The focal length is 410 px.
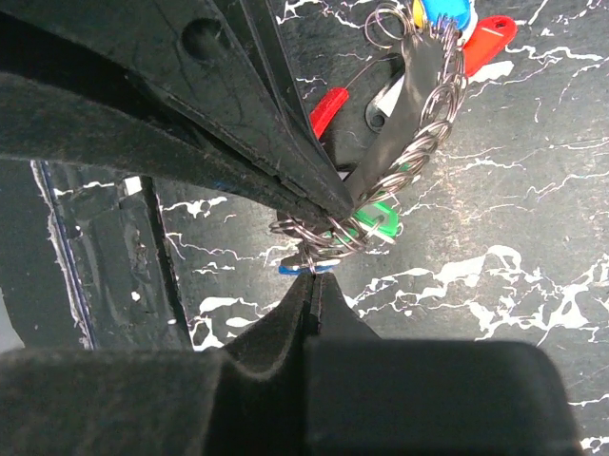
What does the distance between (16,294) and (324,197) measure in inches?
10.75

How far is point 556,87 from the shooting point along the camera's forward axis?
0.708 ft

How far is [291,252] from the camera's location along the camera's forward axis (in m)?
0.26

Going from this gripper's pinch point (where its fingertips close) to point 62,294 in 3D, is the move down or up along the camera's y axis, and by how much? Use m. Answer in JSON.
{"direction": "down", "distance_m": 0.026}

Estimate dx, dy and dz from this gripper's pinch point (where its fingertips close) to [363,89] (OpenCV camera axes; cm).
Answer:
(3.0, -9.8, 8.5)

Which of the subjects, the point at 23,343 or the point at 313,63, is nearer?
the point at 313,63

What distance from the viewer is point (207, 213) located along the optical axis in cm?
26.4

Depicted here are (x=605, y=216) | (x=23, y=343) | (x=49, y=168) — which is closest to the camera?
(x=605, y=216)

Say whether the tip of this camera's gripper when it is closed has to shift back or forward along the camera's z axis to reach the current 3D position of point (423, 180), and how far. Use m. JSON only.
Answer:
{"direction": "forward", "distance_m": 0.088}

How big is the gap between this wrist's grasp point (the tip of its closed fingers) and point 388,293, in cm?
11.6

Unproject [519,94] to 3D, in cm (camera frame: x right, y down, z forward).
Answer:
(11.9, -7.4, 22.0)

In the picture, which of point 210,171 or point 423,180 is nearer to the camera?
point 210,171

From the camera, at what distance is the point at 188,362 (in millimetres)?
33

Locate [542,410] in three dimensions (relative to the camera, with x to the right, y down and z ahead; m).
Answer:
(0.018, 0.014, 0.029)

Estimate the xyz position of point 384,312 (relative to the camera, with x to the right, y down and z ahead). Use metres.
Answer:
(0.051, 0.053, 0.255)

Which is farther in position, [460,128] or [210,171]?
[460,128]

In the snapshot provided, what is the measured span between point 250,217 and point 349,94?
94 millimetres

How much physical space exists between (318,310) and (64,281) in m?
0.25

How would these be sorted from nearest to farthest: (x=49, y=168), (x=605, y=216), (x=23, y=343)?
1. (x=605, y=216)
2. (x=49, y=168)
3. (x=23, y=343)

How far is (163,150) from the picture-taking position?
9.3 centimetres

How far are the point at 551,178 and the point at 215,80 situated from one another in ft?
0.69

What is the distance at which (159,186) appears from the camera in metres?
0.27

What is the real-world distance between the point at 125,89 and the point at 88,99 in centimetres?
1.1

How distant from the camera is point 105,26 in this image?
0.213 feet

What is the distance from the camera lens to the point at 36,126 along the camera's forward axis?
0.243ft

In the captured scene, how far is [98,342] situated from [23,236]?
87 mm

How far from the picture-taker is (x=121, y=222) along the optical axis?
0.28m
